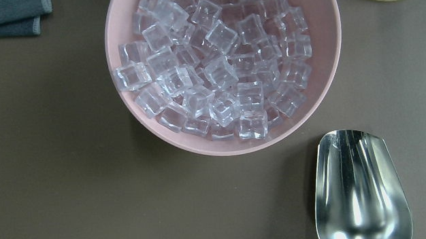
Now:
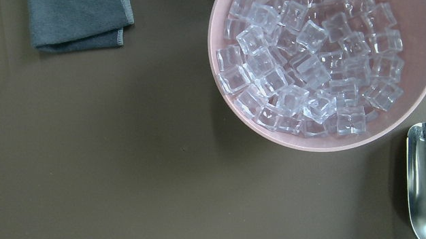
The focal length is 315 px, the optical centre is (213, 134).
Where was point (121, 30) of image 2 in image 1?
[38, 18]
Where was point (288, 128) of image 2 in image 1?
[197, 130]
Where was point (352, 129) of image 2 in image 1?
[254, 133]
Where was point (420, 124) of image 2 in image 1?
[335, 132]
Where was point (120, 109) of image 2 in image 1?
[35, 102]
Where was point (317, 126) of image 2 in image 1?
[221, 129]
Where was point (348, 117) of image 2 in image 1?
[249, 121]
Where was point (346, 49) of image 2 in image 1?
[259, 52]
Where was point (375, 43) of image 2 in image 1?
[287, 48]
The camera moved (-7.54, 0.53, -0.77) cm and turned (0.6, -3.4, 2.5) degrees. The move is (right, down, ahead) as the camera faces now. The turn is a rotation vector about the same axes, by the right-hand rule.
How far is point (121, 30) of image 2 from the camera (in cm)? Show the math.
Same point in image 1: (38, 18)
Lens distortion: small
Without the rotation = (38, 18) rotated by (-0.6, 3.4, -2.5) degrees = (58, 32)
Disparity in x = 58 - 121 = -63 px
Pixels from centre = 58 - 213 = -155 px
Depth = (focal length * move right - pixels from centre * move ahead) / disparity = (315 * (-7.54) - (-155) * (-0.77)) / (-63) = (-2375.1 - 119.35) / (-63) = -2494.45 / (-63) = 39.6 cm
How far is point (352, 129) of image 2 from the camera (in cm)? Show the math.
Same point in image 1: (254, 133)
Lens distortion: small
Without the rotation = (254, 133) rotated by (-0.6, 3.4, -2.5) degrees = (273, 134)
Disparity in x = 273 - 352 = -79 px
Pixels from centre = 273 - 213 = 60 px
Depth = (focal length * move right - pixels from centre * move ahead) / disparity = (315 * (-7.54) - 60 * (-0.77)) / (-79) = (-2375.1 - (-46.2)) / (-79) = -2328.9 / (-79) = 29.5 cm
